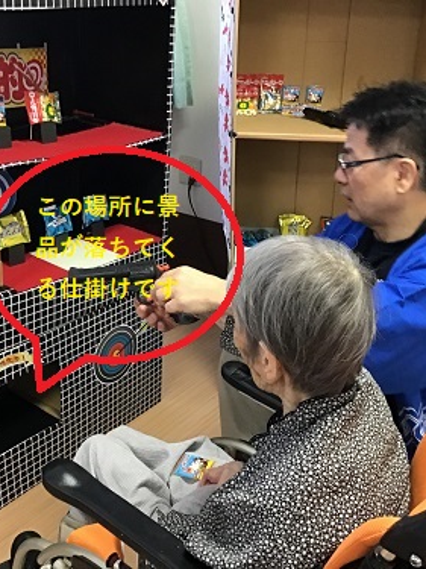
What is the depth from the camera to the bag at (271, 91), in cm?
232.0
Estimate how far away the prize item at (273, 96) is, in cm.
232.0
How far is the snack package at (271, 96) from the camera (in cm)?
232.0
